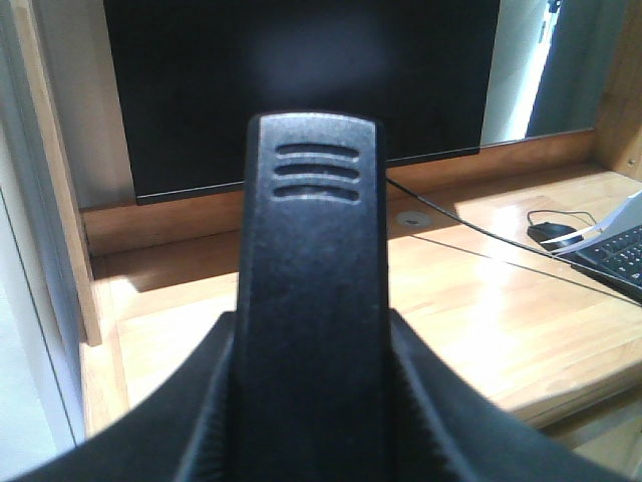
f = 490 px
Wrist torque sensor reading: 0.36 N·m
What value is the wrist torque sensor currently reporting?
0.36 N·m
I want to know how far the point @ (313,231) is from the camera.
The image puts the point @ (313,231) at a depth of 4.1 inches.
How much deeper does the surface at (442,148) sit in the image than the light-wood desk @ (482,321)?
Subtracting the depth of the light-wood desk @ (482,321) from that of the surface at (442,148) gives 4.4 inches.
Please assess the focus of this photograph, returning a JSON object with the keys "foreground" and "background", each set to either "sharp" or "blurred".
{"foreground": "blurred", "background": "sharp"}
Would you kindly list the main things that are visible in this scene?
The scene contains a wooden desk, a large dark screen, a black keyboard, cables and a dark gripper part in the foreground.
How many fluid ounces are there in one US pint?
One US pint contains 16 US fluid ounces.
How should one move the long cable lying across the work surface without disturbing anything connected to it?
Lift it gently, without pulling
